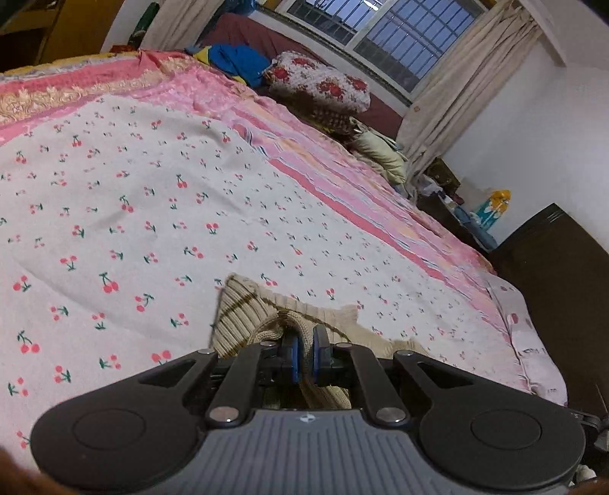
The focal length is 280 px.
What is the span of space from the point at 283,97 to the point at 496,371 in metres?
1.515

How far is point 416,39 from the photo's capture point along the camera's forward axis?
167.7 centimetres

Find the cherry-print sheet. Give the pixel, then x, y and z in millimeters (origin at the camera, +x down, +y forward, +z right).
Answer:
[152,190], at (-73, 247, -154)

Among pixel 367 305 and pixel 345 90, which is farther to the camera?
pixel 345 90

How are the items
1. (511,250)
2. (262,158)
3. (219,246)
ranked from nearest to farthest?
(219,246) < (262,158) < (511,250)

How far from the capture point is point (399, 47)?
171.4cm

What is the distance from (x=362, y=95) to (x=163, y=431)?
1.689 m

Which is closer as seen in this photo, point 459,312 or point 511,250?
point 459,312

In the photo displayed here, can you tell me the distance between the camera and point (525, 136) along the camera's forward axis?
148.7cm

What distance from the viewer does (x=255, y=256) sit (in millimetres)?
289

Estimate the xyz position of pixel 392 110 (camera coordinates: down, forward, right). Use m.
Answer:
(-1.130, 1.806, 0.632)

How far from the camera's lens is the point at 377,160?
1.519 m

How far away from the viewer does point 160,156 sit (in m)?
0.286

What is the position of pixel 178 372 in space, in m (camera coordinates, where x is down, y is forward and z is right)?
(0.035, 0.079, -0.041)

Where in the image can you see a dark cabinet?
(563, 274)

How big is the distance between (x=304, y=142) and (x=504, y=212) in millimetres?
1662

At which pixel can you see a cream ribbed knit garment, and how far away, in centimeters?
(244, 308), 19.1 centimeters

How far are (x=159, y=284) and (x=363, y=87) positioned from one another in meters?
1.633

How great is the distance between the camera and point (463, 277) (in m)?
0.826

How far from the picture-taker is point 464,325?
1.849 ft

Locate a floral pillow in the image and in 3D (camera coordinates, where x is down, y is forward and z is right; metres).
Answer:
(324, 82), at (-0.979, 1.304, 0.093)
